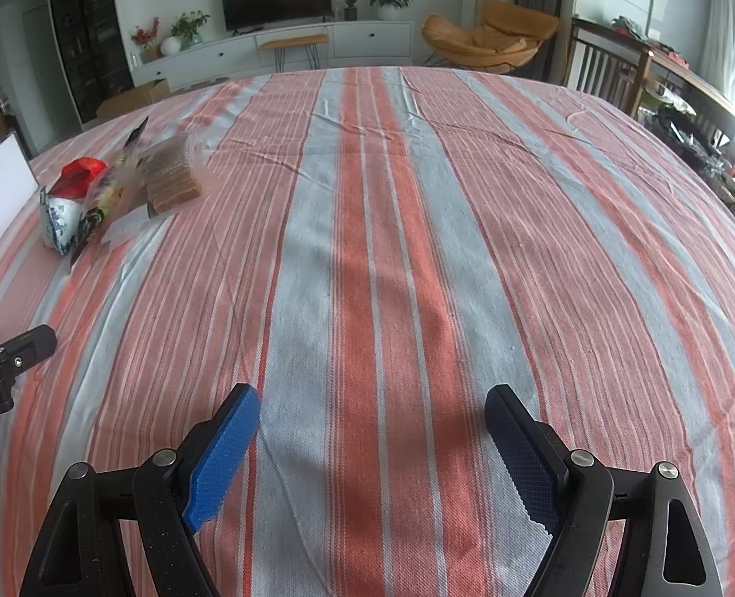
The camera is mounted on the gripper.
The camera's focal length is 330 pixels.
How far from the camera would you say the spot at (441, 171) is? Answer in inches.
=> Looks like 8.4in.
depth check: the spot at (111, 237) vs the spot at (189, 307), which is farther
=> The spot at (111, 237) is more distant.
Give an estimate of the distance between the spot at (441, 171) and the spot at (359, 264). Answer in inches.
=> Best guess: 4.1in.
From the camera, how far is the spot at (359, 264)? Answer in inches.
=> About 6.2in.
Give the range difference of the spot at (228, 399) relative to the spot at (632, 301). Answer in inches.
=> Approximately -1.6in.
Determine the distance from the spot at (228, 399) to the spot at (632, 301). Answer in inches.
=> About 7.7in apart.
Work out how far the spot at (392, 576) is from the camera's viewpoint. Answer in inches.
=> 3.0in, roughly.
